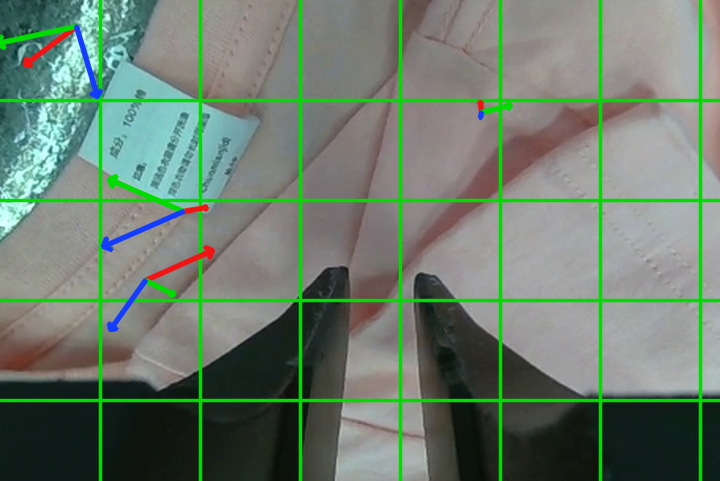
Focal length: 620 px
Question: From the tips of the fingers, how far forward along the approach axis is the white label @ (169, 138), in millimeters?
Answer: Approx. 21 mm

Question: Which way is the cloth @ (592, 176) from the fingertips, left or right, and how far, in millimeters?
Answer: Right 51 mm

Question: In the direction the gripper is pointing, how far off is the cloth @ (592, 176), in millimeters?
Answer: Approx. 21 mm

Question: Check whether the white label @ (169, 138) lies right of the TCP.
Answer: No

